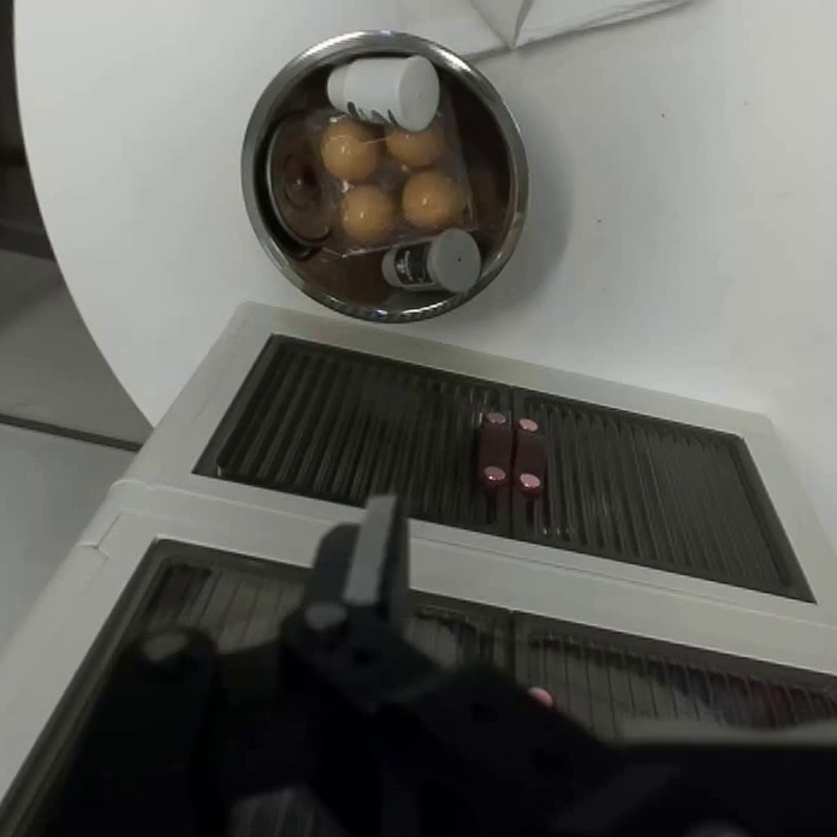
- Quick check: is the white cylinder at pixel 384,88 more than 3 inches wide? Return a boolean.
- false
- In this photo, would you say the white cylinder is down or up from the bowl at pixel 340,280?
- up
